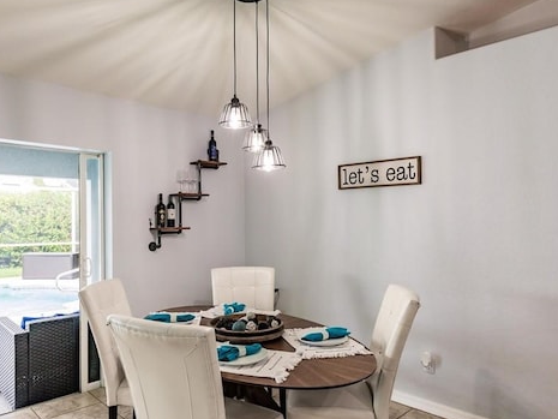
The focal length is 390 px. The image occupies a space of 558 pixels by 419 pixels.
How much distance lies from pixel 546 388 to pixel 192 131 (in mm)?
3364

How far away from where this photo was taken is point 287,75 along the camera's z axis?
3.41 meters

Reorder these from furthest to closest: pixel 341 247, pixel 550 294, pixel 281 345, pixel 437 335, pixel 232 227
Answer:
pixel 232 227
pixel 341 247
pixel 437 335
pixel 550 294
pixel 281 345

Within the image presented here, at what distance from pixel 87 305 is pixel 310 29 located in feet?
7.58

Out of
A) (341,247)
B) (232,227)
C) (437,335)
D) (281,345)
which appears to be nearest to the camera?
(281,345)

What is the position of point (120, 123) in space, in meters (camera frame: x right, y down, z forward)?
(-1.36, -0.74, 3.28)

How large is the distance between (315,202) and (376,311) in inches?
43.1

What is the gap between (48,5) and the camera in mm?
2084

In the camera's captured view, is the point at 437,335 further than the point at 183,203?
No

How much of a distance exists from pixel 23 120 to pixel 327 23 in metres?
2.25

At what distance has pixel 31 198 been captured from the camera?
13.5 ft

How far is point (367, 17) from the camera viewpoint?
2686 millimetres

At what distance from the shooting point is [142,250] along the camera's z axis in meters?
3.38

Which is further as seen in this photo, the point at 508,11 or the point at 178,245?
the point at 178,245

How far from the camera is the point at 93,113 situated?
3111 millimetres

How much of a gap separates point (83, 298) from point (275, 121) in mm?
2539

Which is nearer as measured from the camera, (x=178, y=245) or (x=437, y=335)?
(x=437, y=335)

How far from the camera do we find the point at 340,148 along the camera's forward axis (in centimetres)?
345

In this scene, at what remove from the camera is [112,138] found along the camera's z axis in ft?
10.6

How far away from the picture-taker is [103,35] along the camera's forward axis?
2462 millimetres

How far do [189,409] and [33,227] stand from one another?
375 cm

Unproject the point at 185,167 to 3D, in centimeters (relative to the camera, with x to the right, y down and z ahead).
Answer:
(-91, -40, 373)

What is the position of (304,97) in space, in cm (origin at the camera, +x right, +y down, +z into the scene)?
(23, -105, 374)
